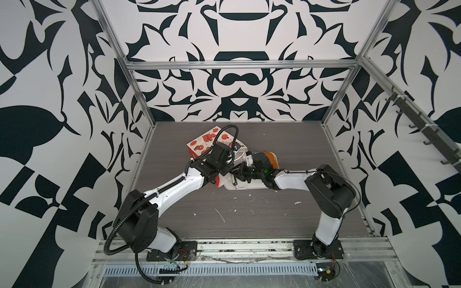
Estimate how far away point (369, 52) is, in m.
0.889
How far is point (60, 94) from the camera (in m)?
0.603
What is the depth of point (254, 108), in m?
1.196
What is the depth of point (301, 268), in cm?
71.5
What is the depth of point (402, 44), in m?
0.719
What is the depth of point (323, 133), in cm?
121.0
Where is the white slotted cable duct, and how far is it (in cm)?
(211, 268), 71.4 cm
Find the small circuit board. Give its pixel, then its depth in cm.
(324, 270), 71.9 cm
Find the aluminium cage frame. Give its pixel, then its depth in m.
(356, 63), 0.934 m
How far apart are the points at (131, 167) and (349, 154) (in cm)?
123.6
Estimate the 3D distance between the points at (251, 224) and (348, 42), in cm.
98.7
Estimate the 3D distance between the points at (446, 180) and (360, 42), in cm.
68.5
